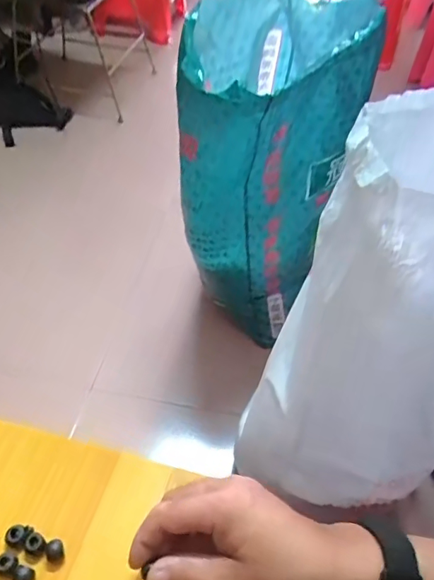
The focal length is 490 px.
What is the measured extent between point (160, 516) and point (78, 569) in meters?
0.09

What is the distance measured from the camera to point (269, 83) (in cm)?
92.0

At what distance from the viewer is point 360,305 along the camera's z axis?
0.42 metres

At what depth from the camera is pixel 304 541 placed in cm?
31.3

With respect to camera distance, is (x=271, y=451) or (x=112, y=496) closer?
(x=112, y=496)

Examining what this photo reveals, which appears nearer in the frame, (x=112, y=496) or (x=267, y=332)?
(x=112, y=496)

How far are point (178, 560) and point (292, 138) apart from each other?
25.41 inches

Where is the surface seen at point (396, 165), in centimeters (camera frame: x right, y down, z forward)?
(21.7, -15.1, 59.6)

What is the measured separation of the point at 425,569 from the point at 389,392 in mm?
207

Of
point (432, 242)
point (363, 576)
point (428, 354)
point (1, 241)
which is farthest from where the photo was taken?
point (1, 241)

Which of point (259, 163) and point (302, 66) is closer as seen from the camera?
point (259, 163)

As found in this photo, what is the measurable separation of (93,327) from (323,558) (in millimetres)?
923

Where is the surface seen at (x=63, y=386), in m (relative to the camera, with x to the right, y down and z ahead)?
(-0.346, 0.218, 1.112)

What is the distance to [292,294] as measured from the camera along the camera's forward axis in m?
1.03

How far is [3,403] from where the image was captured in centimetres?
110.0

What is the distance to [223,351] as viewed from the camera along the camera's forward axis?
106.0 cm

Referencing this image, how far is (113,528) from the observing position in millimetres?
375

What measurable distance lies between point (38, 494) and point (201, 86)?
1.859 ft

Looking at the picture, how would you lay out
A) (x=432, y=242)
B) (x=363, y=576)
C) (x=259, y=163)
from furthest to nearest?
(x=259, y=163)
(x=432, y=242)
(x=363, y=576)

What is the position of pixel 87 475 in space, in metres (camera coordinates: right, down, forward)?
(-0.105, 0.151, 0.397)

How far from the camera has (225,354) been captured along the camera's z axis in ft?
3.48

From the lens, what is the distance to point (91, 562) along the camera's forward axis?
14.21 inches

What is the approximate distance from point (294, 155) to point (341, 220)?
432mm
